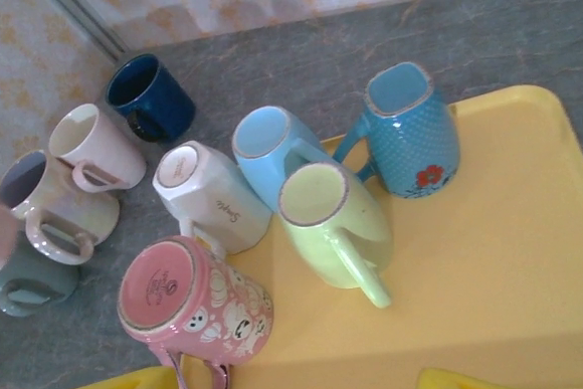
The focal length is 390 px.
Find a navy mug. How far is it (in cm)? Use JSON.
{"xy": [159, 105], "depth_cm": 51.0}
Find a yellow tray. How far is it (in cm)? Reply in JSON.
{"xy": [499, 276], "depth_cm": 31.3}
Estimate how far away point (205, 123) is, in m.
0.552
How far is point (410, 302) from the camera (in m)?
0.333
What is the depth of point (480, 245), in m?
0.329
